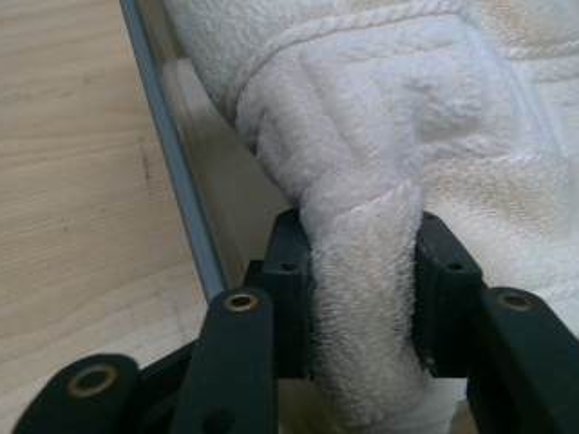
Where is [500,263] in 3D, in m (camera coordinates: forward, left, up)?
(0.109, -0.061, -0.013)

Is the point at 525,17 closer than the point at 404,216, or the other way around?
the point at 404,216

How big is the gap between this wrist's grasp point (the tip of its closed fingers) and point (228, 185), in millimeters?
108

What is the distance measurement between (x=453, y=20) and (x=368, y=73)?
3.0 centimetres

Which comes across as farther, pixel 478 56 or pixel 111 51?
pixel 111 51

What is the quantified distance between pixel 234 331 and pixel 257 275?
0.073 ft

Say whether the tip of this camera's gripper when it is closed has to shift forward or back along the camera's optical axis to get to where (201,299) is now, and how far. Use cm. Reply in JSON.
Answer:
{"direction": "forward", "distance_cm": 6.8}

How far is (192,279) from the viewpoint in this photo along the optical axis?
185 mm

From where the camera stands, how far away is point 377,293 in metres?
0.083

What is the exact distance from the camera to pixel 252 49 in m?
0.089

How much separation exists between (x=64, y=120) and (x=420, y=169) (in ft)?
0.691

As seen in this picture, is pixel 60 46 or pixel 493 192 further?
pixel 60 46

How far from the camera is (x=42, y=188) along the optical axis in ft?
0.681

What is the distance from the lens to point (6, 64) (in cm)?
24.7

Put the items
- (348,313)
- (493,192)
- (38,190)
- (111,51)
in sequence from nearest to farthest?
(348,313) < (493,192) < (38,190) < (111,51)

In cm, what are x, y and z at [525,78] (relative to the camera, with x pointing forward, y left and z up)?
(12.3, -7.7, 4.5)

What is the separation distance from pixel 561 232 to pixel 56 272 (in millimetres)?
206

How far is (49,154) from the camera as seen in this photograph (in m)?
0.217

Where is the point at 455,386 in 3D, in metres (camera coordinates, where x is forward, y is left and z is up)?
(0.093, -0.041, -0.041)

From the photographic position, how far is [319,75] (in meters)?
0.086

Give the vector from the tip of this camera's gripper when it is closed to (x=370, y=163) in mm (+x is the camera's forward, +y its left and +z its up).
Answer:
(-29, 0, 19)

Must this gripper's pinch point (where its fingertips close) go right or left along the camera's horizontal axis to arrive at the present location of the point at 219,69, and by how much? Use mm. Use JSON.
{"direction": "left", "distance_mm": 33}

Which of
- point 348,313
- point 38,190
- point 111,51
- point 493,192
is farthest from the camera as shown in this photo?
point 111,51

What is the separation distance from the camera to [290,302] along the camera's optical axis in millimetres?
76

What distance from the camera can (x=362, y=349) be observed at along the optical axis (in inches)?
3.32

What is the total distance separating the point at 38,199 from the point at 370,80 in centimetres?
18.6
